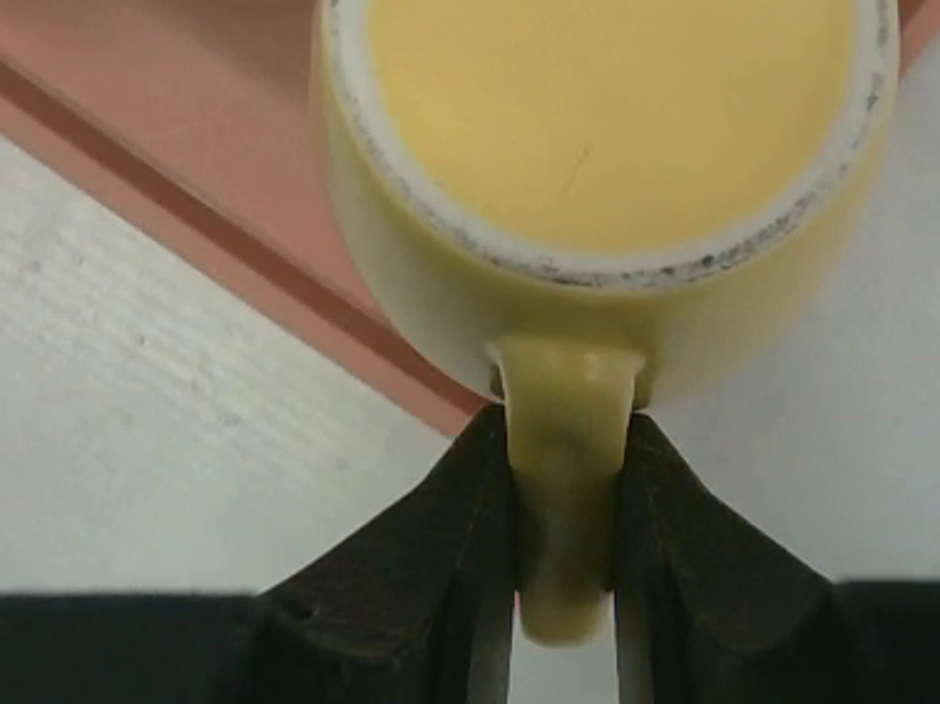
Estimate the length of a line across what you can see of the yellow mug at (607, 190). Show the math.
Real size ≈ 5.9 cm
Opposite edges: (319, 3), (795, 312)
Apparent size = √((795 - 319)² + (312 - 3)²) = 568 px
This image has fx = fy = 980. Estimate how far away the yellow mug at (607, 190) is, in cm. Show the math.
Depth = focal length × real size / apparent size = 980 × 5.9 / 568 = 10.2 cm
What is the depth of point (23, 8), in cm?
23.3
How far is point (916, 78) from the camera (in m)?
0.272
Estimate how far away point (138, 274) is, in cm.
25.3
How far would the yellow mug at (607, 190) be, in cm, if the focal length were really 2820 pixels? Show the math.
Depth = focal length × real size / apparent size = 2820 × 5.9 / 568 = 29.3 cm
